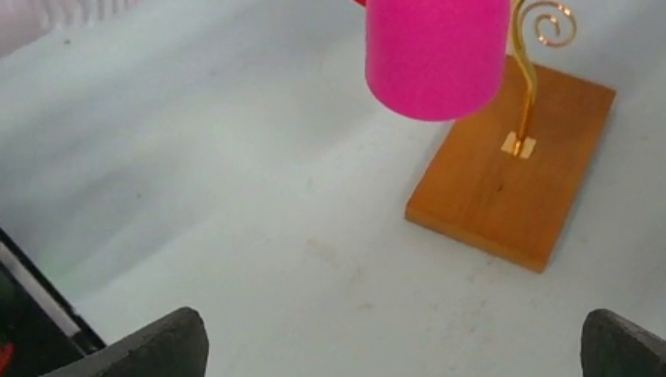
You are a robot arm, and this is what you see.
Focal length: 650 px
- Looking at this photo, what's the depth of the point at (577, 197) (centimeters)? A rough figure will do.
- Maybe 54 cm.
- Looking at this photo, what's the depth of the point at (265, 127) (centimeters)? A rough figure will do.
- Maybe 61 cm.
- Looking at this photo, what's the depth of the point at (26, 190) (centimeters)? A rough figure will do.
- Maybe 58 cm.
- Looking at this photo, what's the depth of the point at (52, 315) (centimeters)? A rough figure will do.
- Maybe 50 cm.
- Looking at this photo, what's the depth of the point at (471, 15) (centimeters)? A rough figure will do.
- Maybe 33 cm.
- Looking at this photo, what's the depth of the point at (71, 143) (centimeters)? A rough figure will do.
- Maybe 61 cm.
